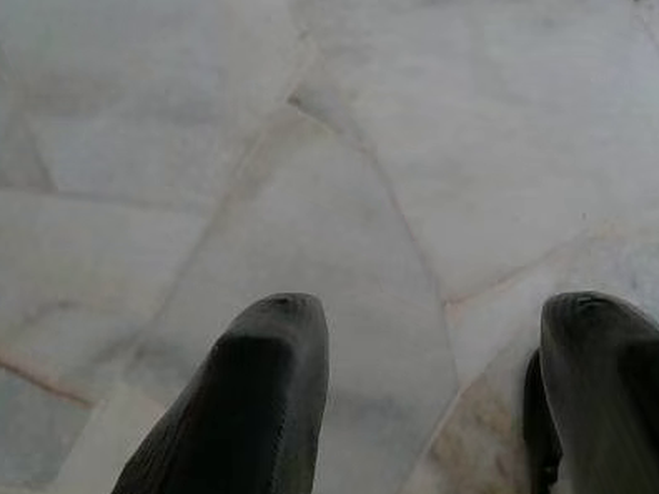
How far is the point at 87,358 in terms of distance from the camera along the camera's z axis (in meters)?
0.750

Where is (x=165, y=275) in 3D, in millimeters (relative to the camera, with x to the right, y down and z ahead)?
(-176, 31, 742)

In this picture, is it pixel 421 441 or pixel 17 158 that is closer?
pixel 421 441

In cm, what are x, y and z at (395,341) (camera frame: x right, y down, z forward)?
(6.6, 9.6, 67.4)

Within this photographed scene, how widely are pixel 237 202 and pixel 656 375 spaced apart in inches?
26.98

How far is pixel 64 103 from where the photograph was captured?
0.847 meters

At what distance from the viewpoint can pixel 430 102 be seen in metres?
0.721

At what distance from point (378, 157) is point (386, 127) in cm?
3.4

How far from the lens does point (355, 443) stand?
2.175 ft

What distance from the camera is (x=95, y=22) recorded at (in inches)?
33.69

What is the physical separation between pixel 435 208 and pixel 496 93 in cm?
14.2

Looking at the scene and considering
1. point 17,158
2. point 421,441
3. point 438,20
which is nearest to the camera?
point 421,441

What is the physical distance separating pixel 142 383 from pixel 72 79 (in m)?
0.389

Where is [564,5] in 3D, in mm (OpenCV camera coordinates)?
(255, -262, 719)

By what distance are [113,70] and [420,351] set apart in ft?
1.636

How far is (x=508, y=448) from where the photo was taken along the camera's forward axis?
2.091 ft

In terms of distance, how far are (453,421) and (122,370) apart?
1.161 ft

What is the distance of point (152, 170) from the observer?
78.0 cm

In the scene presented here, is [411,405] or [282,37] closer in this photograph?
[411,405]

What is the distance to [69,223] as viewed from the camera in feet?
2.644

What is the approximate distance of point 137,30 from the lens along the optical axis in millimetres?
837

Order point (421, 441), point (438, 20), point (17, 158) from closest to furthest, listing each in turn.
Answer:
1. point (421, 441)
2. point (438, 20)
3. point (17, 158)

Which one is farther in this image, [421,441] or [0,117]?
[0,117]
